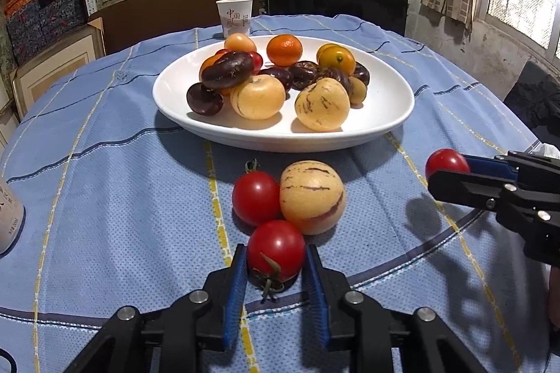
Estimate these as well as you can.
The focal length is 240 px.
**If a grayscale depth render shows close things white and distant things black, which would be blacker, the striped pepino melon near (x=312, y=197) or the paper cup near (x=234, y=16)?**
The paper cup

**If the camera fired its flash, would the paper cup near (x=234, y=16) catch more of that light than the green calyx near (x=274, y=275)?**
No

